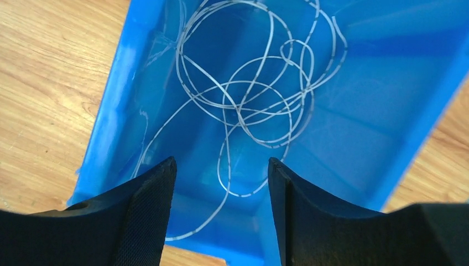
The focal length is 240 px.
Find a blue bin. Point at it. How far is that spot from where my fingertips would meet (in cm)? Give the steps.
Where the fingertips would meet: at (222, 163), depth ≈ 14.9 cm
Blue bin: at (387, 83), depth ≈ 14.5 cm
Ahead = object depth - fingertip depth = 14.5 - 14.9 = -0.4 cm
Right of the fingertips ≈ 10.1 cm
Down from the fingertips ≈ -4.9 cm
Total distance = √(ahead² + right² + down²) = √((-0.4)² + 10.1² + (-4.9)²) = 11.2 cm
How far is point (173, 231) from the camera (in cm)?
18.9
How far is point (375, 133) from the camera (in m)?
0.141
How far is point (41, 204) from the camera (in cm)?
22.2
